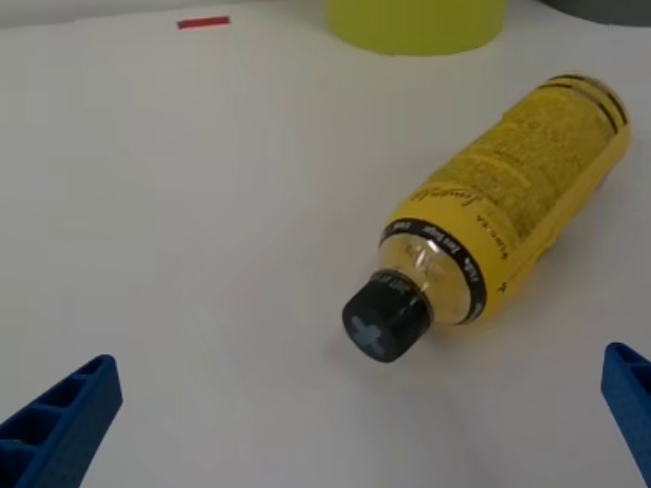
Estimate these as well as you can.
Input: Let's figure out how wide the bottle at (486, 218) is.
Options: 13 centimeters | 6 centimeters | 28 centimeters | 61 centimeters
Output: 6 centimeters
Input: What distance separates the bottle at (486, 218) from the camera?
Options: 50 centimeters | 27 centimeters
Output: 27 centimeters
